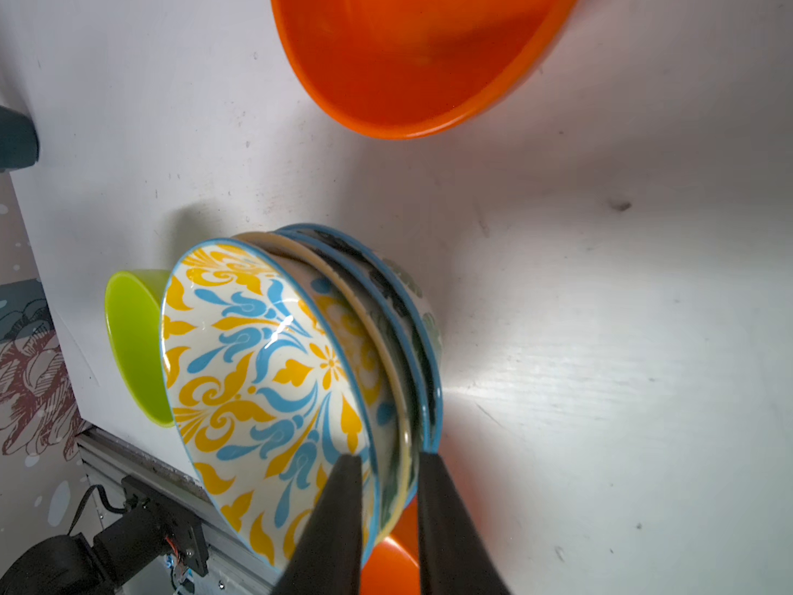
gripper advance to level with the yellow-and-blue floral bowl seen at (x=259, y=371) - 0.08 meters.
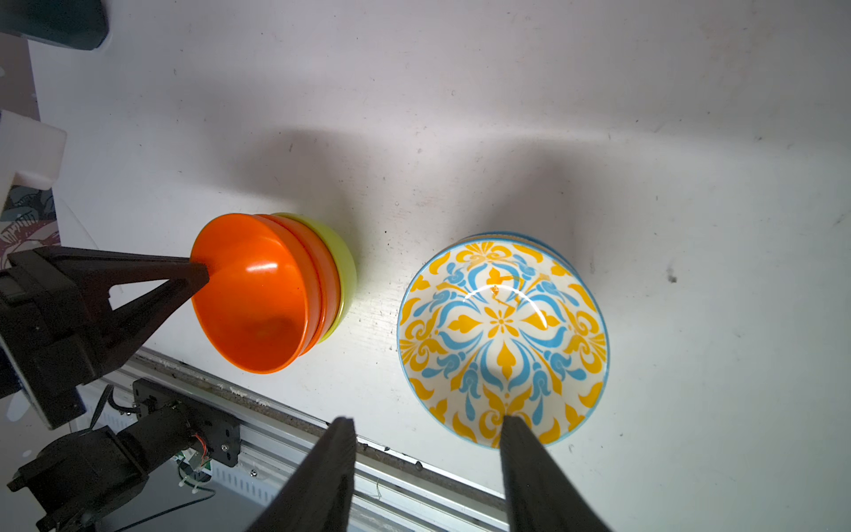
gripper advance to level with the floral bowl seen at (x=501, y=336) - 0.11 meters.
